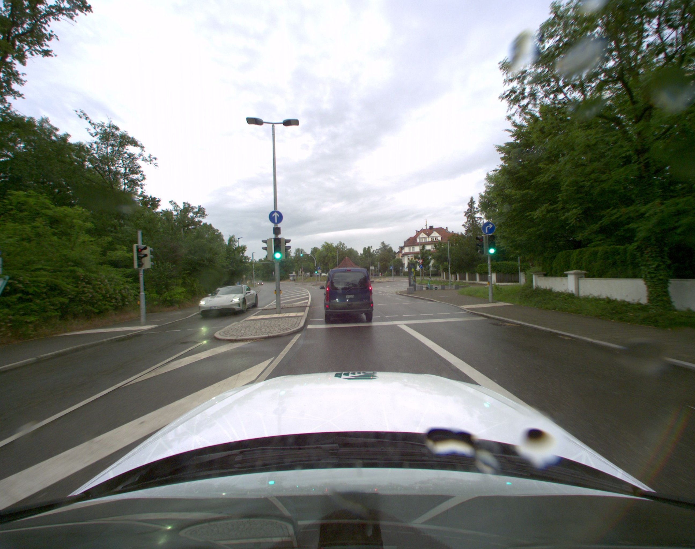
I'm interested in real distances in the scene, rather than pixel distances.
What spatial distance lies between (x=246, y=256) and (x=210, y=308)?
2627cm

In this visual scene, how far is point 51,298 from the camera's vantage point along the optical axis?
9.89 metres

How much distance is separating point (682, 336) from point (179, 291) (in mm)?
20893

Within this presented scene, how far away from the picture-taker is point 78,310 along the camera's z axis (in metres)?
10.7

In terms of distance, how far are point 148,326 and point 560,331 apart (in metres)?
13.6

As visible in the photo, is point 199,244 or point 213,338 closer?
point 213,338

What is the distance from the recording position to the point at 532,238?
12998mm

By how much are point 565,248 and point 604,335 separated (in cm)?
752

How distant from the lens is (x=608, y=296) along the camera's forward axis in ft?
27.6

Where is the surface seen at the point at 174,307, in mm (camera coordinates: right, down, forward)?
(-11188, 2149, 16334)

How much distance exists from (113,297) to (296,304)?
862 centimetres

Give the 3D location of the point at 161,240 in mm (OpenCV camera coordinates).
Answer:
(-13000, -2165, 17719)

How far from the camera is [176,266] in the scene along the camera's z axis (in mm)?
18636

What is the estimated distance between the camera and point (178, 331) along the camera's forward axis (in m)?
8.67

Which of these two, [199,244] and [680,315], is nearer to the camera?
[680,315]

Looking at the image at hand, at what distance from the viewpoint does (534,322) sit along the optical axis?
726 centimetres

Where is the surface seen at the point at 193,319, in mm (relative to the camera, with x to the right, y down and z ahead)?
(-7132, 2068, 11652)

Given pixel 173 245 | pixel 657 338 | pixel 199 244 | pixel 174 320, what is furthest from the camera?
pixel 199 244

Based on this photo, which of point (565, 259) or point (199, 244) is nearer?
point (565, 259)

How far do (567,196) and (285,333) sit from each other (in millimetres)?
11922

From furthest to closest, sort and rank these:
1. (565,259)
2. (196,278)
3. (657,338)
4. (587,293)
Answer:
(196,278) > (565,259) > (587,293) > (657,338)

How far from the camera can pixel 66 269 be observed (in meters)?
10.3

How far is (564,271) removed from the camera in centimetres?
1004
